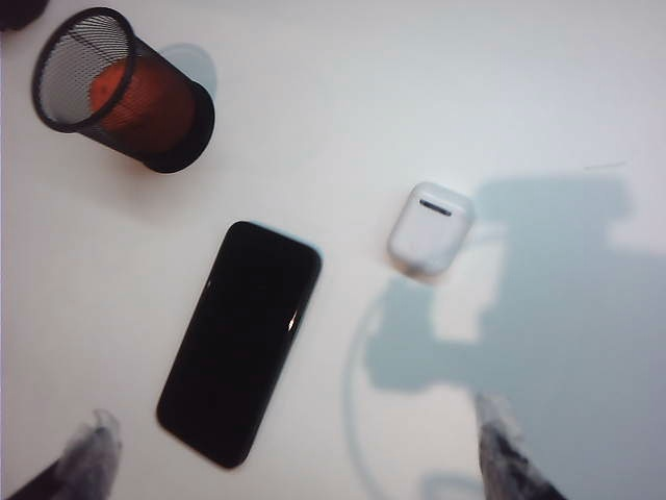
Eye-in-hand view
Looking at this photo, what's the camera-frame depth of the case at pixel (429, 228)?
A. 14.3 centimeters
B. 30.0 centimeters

B. 30.0 centimeters

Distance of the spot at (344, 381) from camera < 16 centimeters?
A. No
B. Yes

A. No

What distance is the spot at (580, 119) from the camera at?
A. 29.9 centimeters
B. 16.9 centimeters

A. 29.9 centimeters

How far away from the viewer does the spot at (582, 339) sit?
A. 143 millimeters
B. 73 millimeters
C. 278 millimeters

C. 278 millimeters

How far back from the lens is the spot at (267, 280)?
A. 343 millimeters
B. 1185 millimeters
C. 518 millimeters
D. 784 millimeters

A. 343 millimeters

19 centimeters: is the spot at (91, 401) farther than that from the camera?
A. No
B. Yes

B. Yes

